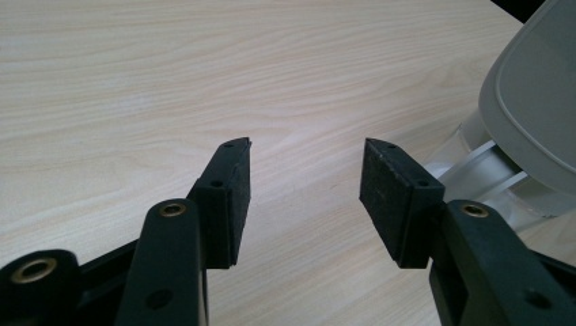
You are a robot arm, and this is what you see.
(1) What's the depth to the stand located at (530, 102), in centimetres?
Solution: Roughly 12.5 cm.
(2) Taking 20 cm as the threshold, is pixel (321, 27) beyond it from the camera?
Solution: Yes.
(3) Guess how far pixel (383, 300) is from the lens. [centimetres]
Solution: Depth: 18.2 cm.
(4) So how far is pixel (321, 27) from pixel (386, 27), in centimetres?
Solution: About 9.5 cm apart.
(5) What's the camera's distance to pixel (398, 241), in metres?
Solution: About 0.086 m from the camera.
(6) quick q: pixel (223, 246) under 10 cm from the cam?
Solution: Yes.
